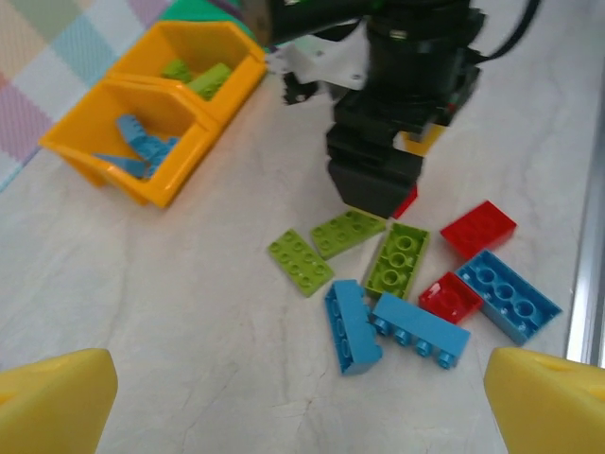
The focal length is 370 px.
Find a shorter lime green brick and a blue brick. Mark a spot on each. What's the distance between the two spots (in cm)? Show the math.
Shorter lime green brick: pixel (307, 270), depth ≈ 32.6 cm
Blue brick: pixel (515, 306), depth ≈ 25.4 cm
Offset across the image ≈ 14.3 cm
Depth offset = 32.6 - 25.4 = 7.2 cm
Straight-line distance = √(offset across the image² + depth offset²) = √(14.3² + 7.2²) = 16.0 cm
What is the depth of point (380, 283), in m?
0.299
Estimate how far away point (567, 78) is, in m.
0.367
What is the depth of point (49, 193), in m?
0.511
